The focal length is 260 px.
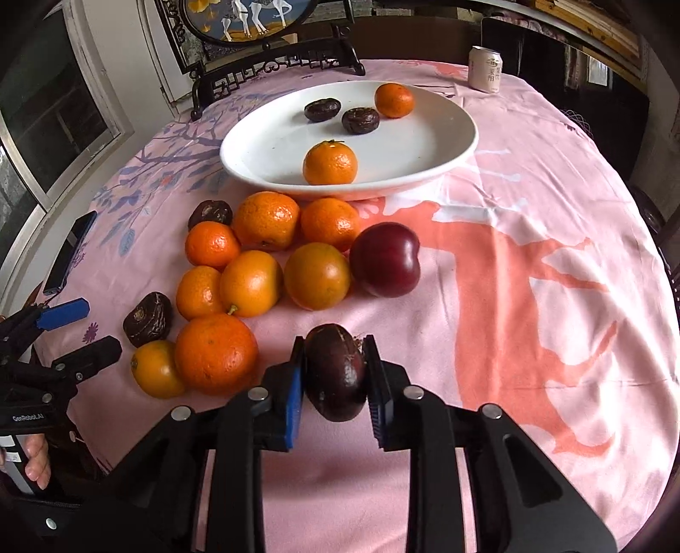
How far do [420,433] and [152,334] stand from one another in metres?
0.164

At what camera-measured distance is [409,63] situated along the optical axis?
0.466 metres

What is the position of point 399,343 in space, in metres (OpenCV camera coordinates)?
(0.033, 0.035, 0.132)

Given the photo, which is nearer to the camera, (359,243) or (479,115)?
(359,243)

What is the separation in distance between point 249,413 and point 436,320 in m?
0.106

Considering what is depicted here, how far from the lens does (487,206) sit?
0.564 ft

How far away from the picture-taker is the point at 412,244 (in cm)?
12.6

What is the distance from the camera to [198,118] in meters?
0.437

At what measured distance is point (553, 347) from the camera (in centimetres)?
10.8

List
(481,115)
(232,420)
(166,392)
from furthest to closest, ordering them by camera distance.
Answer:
(481,115)
(166,392)
(232,420)

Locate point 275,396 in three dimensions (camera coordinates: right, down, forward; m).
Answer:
(-0.020, 0.038, 0.077)

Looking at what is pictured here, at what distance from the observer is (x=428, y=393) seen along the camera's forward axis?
7.4 centimetres

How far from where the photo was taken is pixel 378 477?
0.301ft

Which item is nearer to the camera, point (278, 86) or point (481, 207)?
point (481, 207)

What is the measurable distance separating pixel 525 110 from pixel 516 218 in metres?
0.292

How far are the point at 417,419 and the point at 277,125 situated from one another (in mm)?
323

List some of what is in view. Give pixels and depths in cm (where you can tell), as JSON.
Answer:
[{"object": "white oval plate", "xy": [429, 164]}, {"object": "round table", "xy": [531, 213], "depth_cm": 16.2}, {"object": "dark carved stand", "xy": [272, 64], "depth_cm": 43.3}, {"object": "drink can", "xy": [485, 69]}, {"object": "dark chestnut", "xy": [336, 372], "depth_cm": 9.0}, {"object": "red apple", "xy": [386, 260], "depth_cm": 12.5}]

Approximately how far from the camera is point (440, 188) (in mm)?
190
